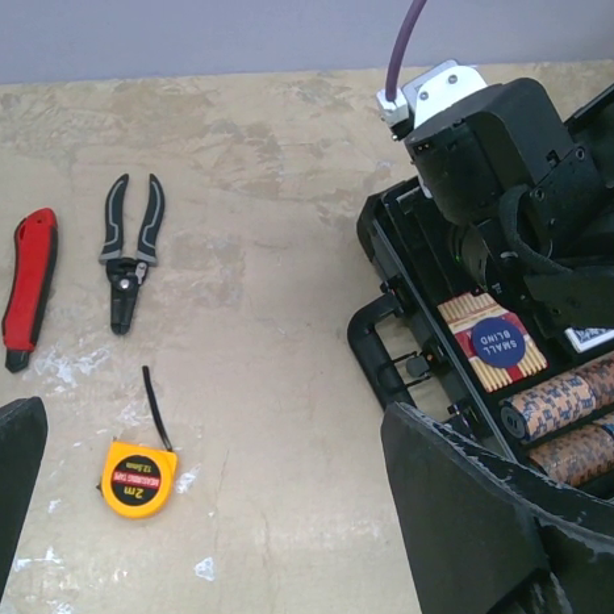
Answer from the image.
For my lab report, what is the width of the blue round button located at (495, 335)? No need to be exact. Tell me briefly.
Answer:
Approximately 5 centimetres.
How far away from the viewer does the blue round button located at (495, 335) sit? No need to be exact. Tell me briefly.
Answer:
The depth is 50 centimetres.
